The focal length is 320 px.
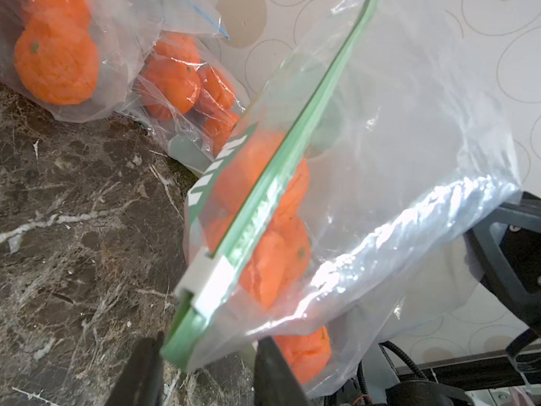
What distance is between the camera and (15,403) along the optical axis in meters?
0.17

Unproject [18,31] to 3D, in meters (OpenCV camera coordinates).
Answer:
(-0.194, -0.124, 0.203)

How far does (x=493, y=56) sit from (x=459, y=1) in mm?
97

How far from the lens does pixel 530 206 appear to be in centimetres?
23.7

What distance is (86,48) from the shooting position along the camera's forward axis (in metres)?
0.22

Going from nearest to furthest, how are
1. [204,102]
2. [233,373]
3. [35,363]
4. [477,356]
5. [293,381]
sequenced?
[293,381] < [35,363] < [233,373] < [204,102] < [477,356]

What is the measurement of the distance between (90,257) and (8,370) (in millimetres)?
87

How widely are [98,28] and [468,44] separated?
56.5 cm

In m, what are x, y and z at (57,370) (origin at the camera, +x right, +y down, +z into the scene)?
(-0.138, 0.102, 0.192)

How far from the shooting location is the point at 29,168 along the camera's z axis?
21.5 cm

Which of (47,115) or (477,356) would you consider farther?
(477,356)

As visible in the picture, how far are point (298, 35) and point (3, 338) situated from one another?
597 millimetres

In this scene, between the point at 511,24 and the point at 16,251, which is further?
the point at 511,24

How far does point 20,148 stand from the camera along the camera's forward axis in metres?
0.21

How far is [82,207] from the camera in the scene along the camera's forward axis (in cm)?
24.6

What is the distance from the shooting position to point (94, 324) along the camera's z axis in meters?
0.22

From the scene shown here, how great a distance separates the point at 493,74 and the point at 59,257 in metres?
0.66

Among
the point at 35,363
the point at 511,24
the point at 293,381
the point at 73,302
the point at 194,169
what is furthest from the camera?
the point at 511,24

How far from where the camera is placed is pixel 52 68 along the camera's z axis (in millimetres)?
209

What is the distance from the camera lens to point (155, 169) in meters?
0.35

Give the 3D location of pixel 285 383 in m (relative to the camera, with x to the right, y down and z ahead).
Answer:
(0.002, 0.039, 0.080)

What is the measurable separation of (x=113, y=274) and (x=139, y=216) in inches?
2.57
